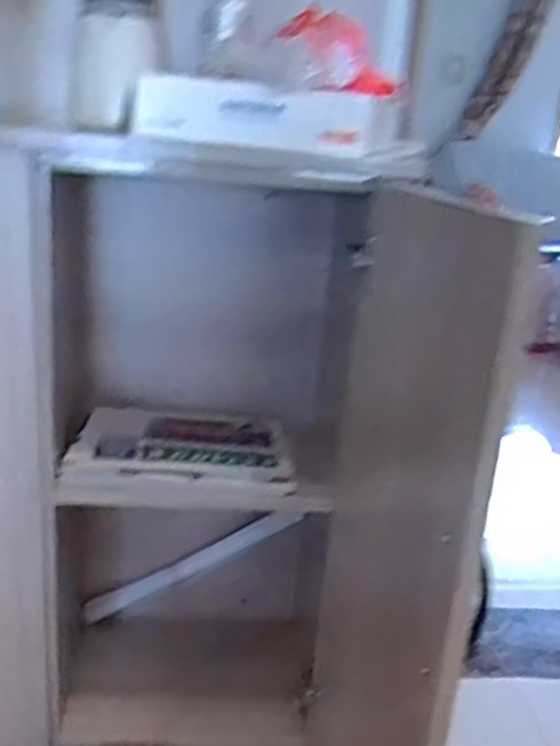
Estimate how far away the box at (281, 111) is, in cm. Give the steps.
Endpoints: (132, 104), (397, 128)
True size ~ 26.7 cm
Size in pixels = sqrt((397 - 132)**2 + (128 - 104)**2) = 266 px
Focal length ~ 820 px
Distance = focal length * true size / size in pixels = 820 * 26.7 / 266 = 82.3 cm
